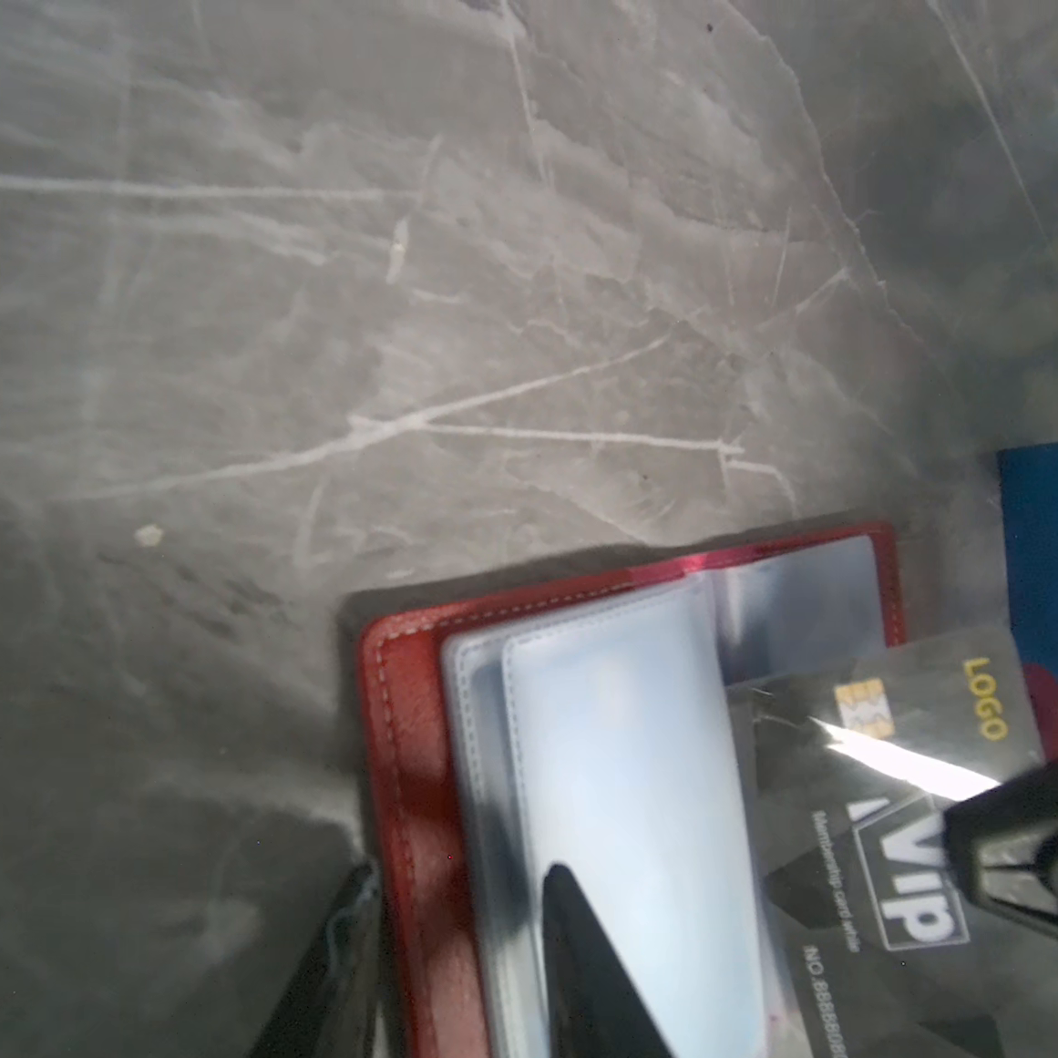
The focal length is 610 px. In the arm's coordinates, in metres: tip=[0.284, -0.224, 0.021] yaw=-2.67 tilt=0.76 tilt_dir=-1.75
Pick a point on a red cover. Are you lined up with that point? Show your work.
Red cover: at (408, 739)
Going straight down, the gripper lands at: (463, 880)
Gap right in the image ≈ -0.009 m
Gap up in the image ≈ 0.022 m
Image right, in the arm's axes = (cos(yaw), sin(yaw)) = (cos(-2.67), sin(-2.67)) = (-0.891, -0.454)
Image up, in the arm's axes = (-sin(yaw), cos(yaw)) = (0.454, -0.891)
Move = gap right × image right + gap up × image up = -0.009 × (-0.891, -0.454) + 0.022 × (0.454, -0.891) = (0.018, -0.016) m
Goal = tip + move = (0.284, -0.224) + (0.018, -0.016) = (0.302, -0.240) m
Distance to move = √(0.018² + (-0.016)²) = 0.024 m
Lined up (within 0.02 m)? 0.024 ≥ 0.02, so no
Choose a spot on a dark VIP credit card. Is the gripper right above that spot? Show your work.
Dark VIP credit card: at (884, 852)
Going straight down, the gripper lands at: (463, 880)
Gap right in the image ≈ 0.085 m
Gap up in the image ≈ -0.004 m
Image right, in the arm's axes = (cos(yaw), sin(yaw)) = (cos(-2.67), sin(-2.67)) = (-0.891, -0.454)
Image up, in the arm's axes = (-sin(yaw), cos(yaw)) = (0.454, -0.891)
Move = gap right × image right + gap up × image up = 0.085 × (-0.891, -0.454) + (-0.004) × (0.454, -0.891) = (-0.078, -0.035) m
Goal = tip + move = (0.284, -0.224) + (-0.078, -0.035) = (0.206, -0.259) m
Distance to move = √((-0.078)² + (-0.035)²) = 0.085 m
Lined up (within 0.02 m)? 0.085 ≥ 0.02, so no
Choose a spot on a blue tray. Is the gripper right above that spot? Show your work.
Blue tray: at (1052, 568)
Going straight down, the gripper lands at: (463, 880)
Gap right in the image ≈ 0.227 m
Gap up in the image ≈ 0.056 m
Image right, in the arm's axes = (cos(yaw), sin(yaw)) = (cos(-2.67), sin(-2.67)) = (-0.891, -0.454)
Image up, in the arm's axes = (-sin(yaw), cos(yaw)) = (0.454, -0.891)
Move = gap right × image right + gap up × image up = 0.227 × (-0.891, -0.454) + 0.056 × (0.454, -0.891) = (-0.177, -0.153) m
Goal = tip + move = (0.284, -0.224) + (-0.177, -0.153) = (0.107, -0.377) m
Distance to move = √((-0.177)² + (-0.153)²) = 0.234 m
Lined up (within 0.02 m)? 0.234 ≥ 0.02, so no
